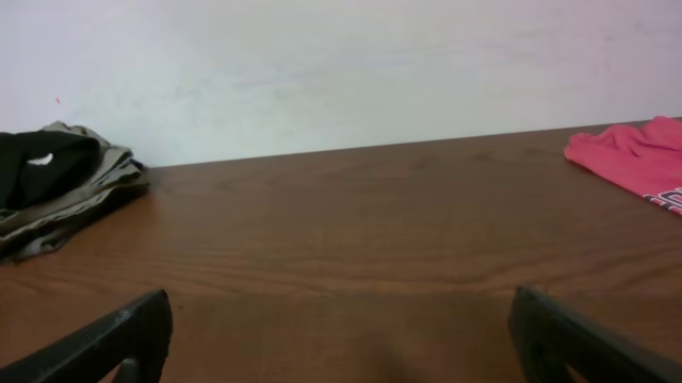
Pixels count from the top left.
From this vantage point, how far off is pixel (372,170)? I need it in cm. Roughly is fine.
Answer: Pixel (372,170) sits about 53 cm away.
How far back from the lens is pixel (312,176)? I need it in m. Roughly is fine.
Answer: I'd say 0.55 m.
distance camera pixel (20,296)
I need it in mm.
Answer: The camera is 416 mm from pixel (20,296).
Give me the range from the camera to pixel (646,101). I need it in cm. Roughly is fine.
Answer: About 49 cm from the camera.
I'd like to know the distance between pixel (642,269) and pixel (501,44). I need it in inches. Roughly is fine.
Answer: That's roughly 13 in.
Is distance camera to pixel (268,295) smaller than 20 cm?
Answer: No
